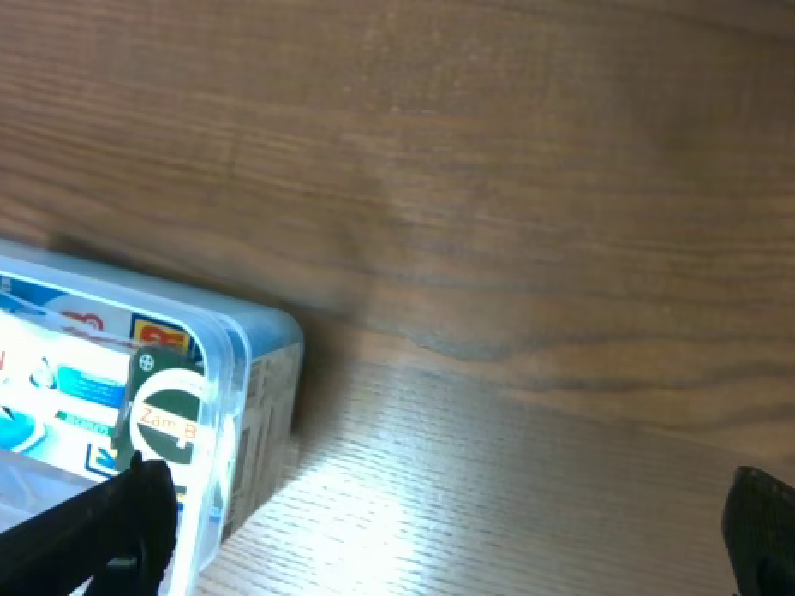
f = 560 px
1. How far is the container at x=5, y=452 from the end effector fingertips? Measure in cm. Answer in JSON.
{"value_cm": 38.3}
